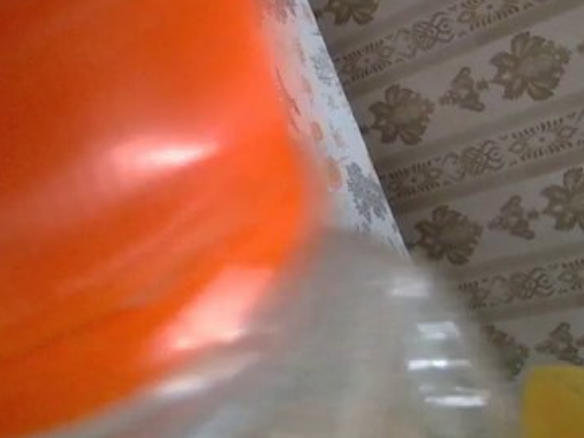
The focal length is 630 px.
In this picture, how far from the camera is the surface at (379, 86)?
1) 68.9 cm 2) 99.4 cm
1) 68.9 cm

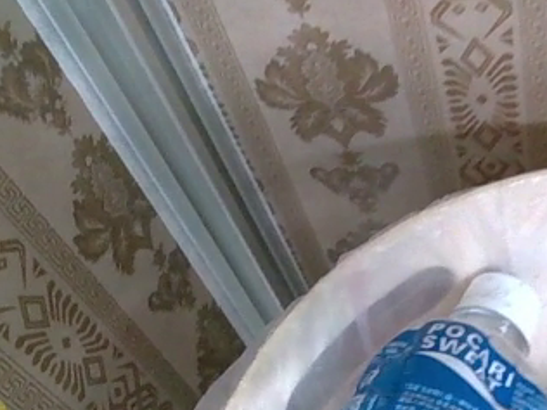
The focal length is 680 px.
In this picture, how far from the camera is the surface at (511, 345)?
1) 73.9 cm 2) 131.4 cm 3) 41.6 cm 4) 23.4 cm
4) 23.4 cm

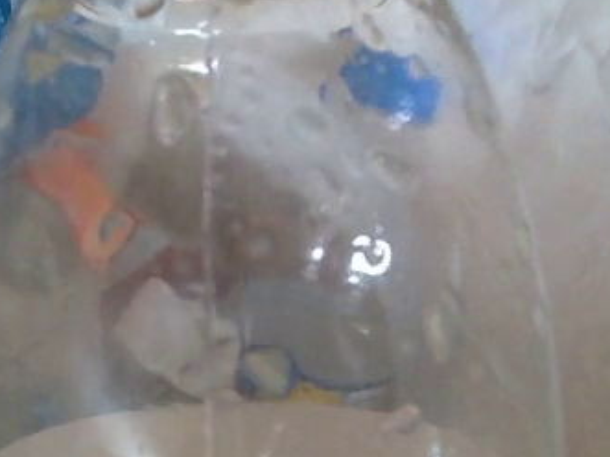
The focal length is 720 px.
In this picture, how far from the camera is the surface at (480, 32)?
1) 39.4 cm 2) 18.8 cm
2) 18.8 cm

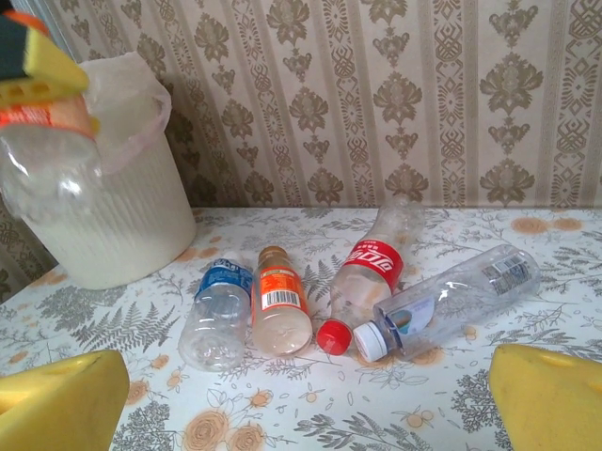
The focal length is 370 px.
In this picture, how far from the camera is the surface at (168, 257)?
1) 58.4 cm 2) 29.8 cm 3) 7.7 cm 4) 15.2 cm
1) 58.4 cm

